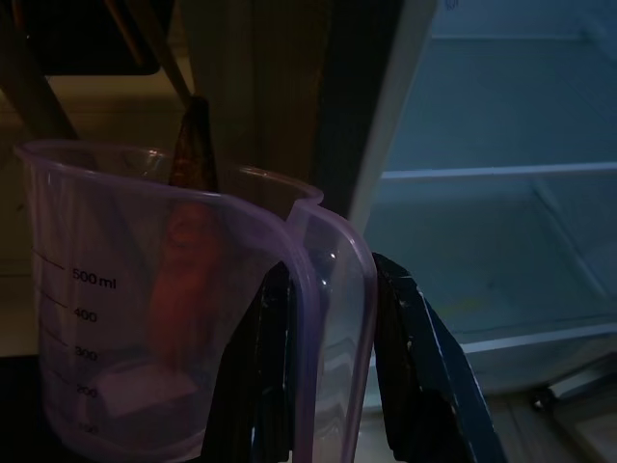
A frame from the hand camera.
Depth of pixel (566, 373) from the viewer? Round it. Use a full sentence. From the viewpoint of this photo, pixel (566, 373) is 26 inches away.
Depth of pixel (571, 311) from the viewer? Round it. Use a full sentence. From the viewpoint of this photo, pixel (571, 311) is 22 inches away.
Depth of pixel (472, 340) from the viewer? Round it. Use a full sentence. From the viewpoint of this photo, pixel (472, 340) is 20 inches away.
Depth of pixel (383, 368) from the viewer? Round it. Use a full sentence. From the viewpoint of this photo, pixel (383, 368) is 3 inches away.
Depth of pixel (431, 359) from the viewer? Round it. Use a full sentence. From the viewpoint of this photo, pixel (431, 359) is 3 inches away.
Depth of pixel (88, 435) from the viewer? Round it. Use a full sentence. From the viewpoint of this photo, pixel (88, 435) is 5 inches away.
